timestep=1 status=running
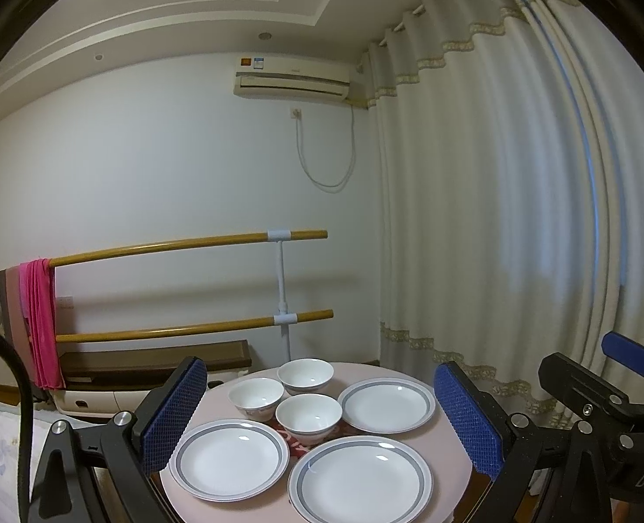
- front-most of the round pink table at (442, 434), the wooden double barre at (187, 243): round pink table
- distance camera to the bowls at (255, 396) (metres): 0.50
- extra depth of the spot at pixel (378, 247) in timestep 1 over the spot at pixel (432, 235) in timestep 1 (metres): 0.64
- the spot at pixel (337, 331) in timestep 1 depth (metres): 1.91
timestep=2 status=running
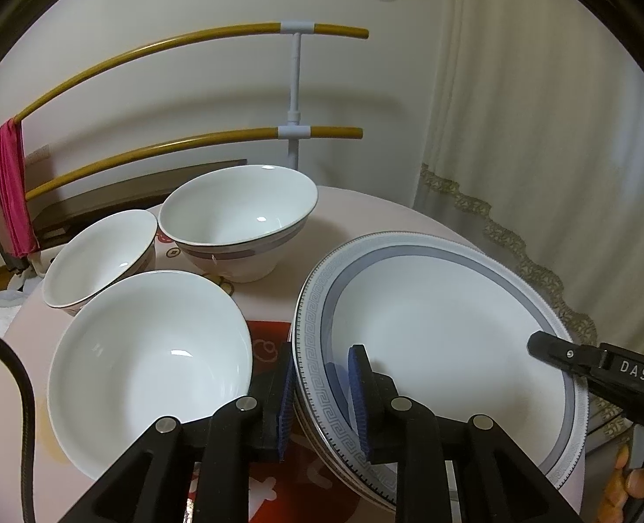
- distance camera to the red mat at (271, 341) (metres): 0.18
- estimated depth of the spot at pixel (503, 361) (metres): 0.15
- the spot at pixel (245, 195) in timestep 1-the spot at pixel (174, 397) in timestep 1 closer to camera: spot at pixel (174, 397) in timestep 1
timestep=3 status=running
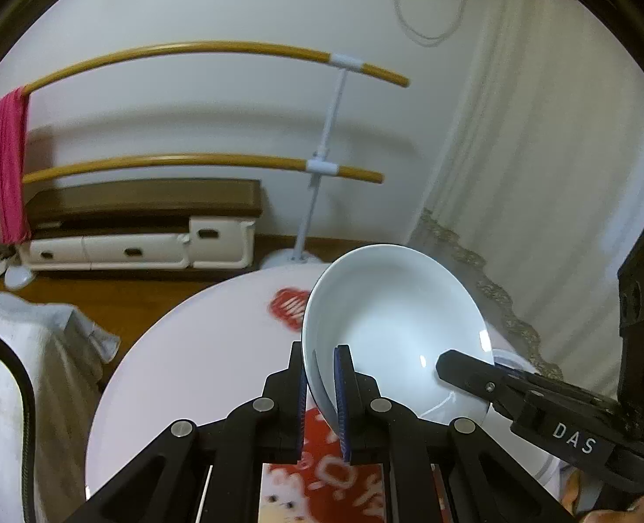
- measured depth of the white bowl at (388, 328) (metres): 0.17
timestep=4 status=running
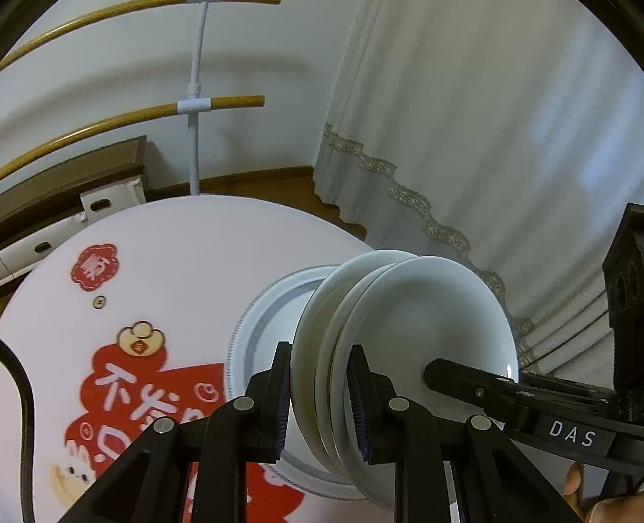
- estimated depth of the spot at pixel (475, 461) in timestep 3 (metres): 0.05
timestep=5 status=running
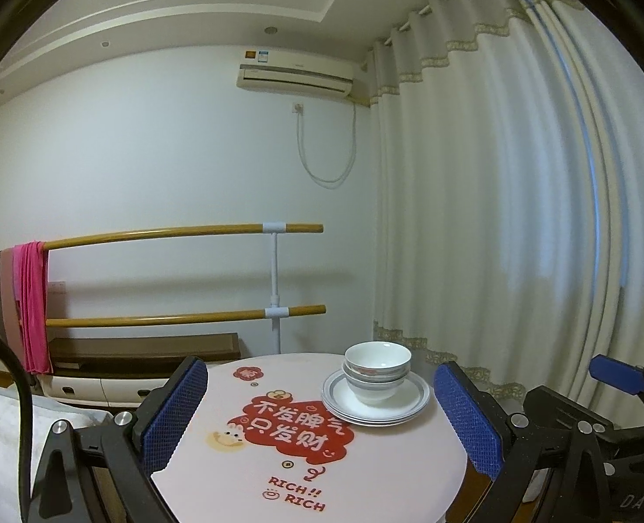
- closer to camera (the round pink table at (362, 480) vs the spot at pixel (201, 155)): round pink table at (362, 480)
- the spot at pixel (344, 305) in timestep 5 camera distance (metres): 1.99
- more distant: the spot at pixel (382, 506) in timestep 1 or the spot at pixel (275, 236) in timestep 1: spot at pixel (275, 236) in timestep 1
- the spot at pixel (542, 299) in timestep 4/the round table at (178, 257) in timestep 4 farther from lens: spot at pixel (542, 299) in timestep 4
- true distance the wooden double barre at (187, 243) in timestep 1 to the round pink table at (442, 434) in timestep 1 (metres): 1.33
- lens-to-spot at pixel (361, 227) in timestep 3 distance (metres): 1.76
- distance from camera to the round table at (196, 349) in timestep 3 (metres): 0.27
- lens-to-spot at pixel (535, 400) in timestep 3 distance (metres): 0.08
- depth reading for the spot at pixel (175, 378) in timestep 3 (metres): 0.24
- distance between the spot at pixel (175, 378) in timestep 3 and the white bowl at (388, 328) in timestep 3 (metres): 0.22
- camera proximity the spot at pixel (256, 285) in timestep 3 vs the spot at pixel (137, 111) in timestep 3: spot at pixel (256, 285) in timestep 3
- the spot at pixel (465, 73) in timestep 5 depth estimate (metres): 0.94
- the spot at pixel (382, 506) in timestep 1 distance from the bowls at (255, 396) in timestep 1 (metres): 0.35
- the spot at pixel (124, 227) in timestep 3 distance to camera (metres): 1.00
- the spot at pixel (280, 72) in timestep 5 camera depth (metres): 1.55
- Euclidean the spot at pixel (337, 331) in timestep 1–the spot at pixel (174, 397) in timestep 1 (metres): 1.90
